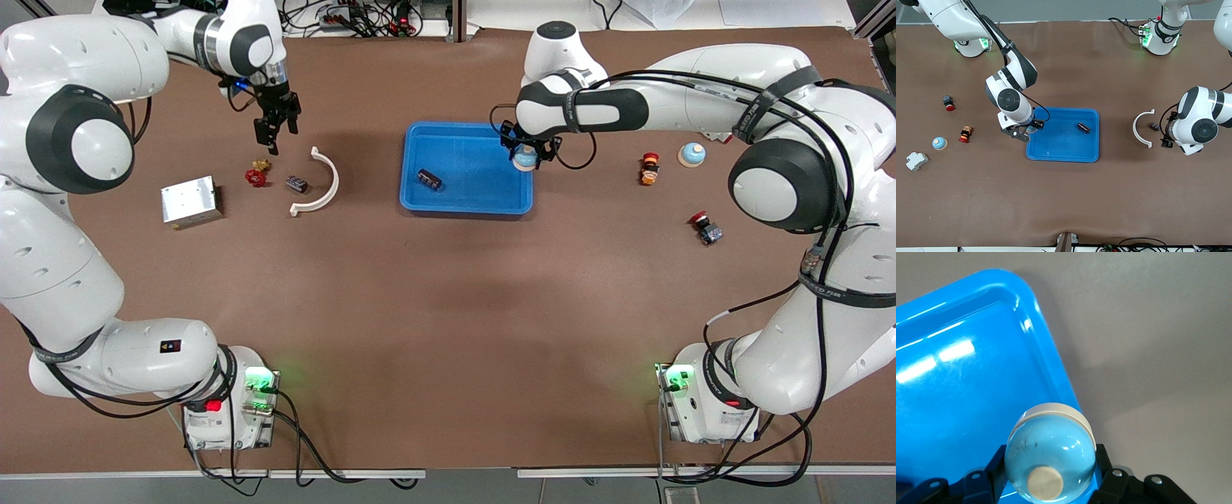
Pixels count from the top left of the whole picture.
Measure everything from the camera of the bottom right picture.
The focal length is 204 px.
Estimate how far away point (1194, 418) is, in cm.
24.4
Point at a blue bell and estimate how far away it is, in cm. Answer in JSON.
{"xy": [1049, 453], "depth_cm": 11.3}
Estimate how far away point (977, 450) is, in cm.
24.6
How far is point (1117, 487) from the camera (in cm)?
9.9
